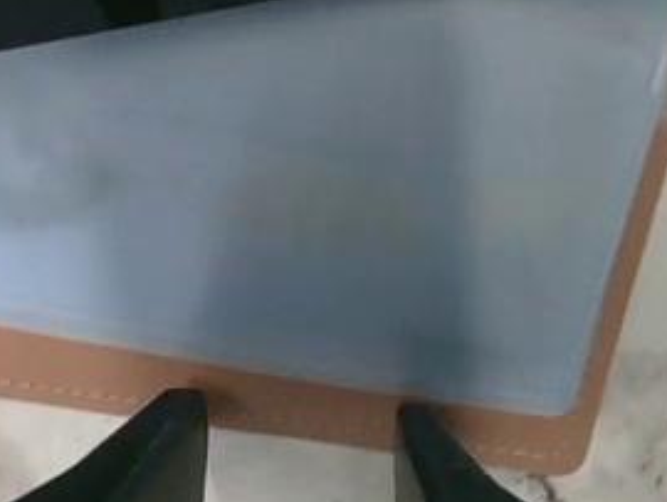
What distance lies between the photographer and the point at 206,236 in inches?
5.45

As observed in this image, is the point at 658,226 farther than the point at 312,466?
No

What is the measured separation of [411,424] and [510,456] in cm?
3.3

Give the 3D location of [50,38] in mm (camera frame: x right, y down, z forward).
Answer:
(-32, -24, 110)

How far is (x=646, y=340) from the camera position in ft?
0.484

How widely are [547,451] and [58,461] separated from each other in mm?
83

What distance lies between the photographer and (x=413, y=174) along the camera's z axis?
13.2 cm

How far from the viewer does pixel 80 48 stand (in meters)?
0.129

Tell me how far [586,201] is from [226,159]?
49 mm

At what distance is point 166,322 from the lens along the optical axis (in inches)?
5.72

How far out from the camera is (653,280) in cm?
14.4

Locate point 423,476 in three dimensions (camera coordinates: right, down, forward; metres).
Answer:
(0.010, 0.025, 0.108)

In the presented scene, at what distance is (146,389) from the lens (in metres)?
0.156

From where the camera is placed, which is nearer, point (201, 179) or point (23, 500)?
point (23, 500)

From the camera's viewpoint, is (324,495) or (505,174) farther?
(324,495)

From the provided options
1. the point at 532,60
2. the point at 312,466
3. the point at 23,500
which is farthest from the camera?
the point at 312,466

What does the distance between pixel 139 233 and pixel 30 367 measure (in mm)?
35

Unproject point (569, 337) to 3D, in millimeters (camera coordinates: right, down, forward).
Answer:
(34, 13, 140)

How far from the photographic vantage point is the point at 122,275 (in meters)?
0.142

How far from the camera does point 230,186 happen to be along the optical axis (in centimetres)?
13.5

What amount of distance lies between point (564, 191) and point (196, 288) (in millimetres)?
54

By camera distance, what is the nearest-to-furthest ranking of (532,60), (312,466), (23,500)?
1. (23,500)
2. (532,60)
3. (312,466)

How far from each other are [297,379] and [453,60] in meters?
0.055
